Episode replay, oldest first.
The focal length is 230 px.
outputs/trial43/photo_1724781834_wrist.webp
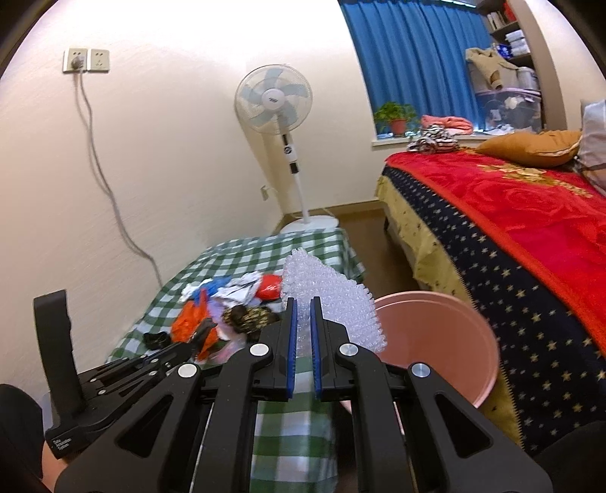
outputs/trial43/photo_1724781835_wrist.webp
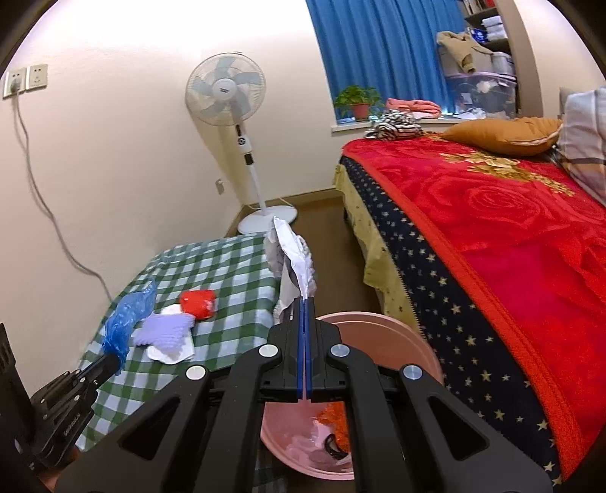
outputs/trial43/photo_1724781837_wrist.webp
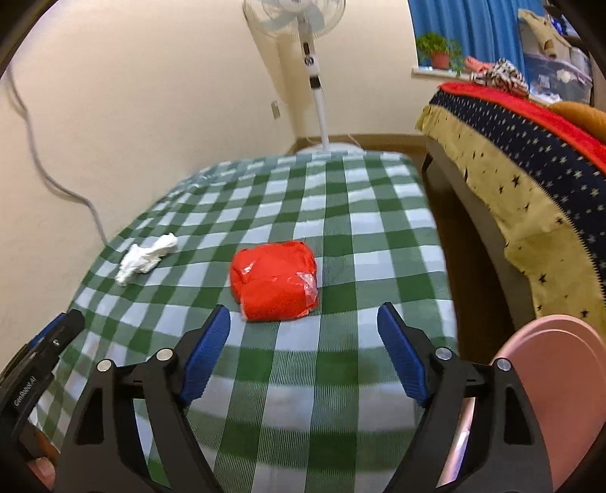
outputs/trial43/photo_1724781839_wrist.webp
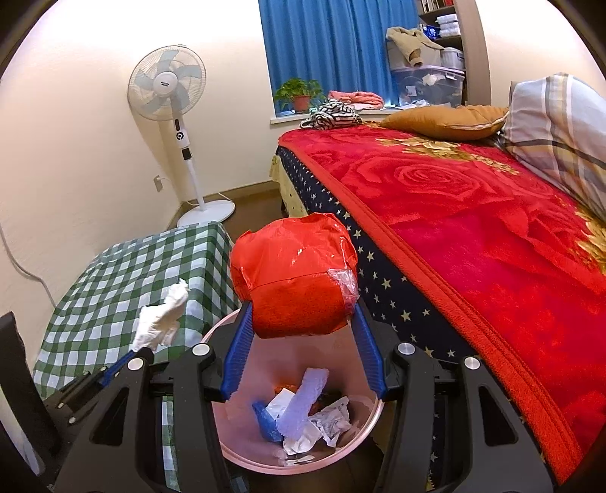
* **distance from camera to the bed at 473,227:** 19.2 centimeters
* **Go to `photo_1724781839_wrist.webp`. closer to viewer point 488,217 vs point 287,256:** Point 287,256
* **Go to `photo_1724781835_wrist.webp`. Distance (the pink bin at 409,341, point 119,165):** 87.8 centimeters
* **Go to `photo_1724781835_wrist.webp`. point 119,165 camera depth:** 53.7 centimeters
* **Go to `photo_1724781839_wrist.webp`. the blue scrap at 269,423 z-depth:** 33.2 centimeters
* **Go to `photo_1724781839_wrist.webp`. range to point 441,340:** 13.9 centimeters
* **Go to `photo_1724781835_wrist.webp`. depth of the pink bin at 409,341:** 28.9 centimeters
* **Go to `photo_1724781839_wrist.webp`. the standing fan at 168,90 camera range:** 81.2 centimeters
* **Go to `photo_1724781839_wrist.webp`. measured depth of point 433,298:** 15.5 centimeters
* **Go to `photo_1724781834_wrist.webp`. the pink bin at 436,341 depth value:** 35.8 centimeters
